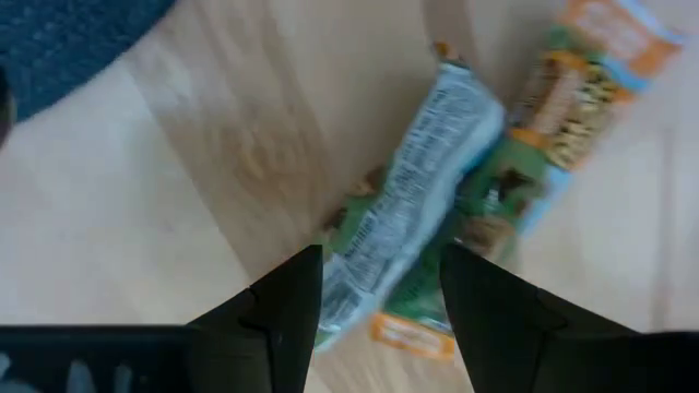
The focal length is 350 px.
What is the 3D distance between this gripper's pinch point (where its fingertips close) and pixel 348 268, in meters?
0.014

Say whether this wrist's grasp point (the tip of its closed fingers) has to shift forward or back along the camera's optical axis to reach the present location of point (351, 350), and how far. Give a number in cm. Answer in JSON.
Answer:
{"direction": "forward", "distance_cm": 5.5}

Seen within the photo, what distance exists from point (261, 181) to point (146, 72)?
0.049 metres

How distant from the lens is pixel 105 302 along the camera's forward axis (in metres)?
0.134

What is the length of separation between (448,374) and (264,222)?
0.416 ft

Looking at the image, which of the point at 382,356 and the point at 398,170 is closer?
the point at 398,170

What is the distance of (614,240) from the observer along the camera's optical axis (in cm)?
16.8

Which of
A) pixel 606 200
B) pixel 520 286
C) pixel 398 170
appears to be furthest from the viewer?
pixel 606 200

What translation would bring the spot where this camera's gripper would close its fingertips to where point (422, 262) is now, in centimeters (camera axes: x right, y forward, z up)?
(1.4, 1.1, -0.2)

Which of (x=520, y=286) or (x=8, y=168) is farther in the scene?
(x=8, y=168)

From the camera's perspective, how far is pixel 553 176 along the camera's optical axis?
11.8 centimetres

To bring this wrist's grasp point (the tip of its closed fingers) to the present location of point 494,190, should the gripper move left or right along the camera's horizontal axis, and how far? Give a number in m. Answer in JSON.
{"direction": "right", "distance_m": 0.036}

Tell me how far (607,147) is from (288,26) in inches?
5.38

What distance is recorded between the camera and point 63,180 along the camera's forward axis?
0.115 meters

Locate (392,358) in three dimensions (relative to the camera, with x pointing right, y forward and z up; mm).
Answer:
(20, 171, -77)

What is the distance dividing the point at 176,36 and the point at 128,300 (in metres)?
0.099

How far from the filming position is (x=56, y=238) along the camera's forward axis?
0.122 metres

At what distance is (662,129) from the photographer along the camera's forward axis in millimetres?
149

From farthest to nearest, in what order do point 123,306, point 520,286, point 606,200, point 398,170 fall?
1. point 606,200
2. point 123,306
3. point 398,170
4. point 520,286

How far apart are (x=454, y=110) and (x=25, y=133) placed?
13.2cm

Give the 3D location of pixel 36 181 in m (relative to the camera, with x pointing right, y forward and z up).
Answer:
(-0.103, 0.114, 0.006)

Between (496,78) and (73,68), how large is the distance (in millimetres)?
137

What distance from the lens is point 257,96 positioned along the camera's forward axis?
116mm

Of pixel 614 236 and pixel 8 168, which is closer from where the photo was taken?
pixel 8 168

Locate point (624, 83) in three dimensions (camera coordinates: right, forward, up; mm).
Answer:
(88, 113, 38)

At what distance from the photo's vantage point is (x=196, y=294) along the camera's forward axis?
0.458 ft

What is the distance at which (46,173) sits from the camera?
114 mm
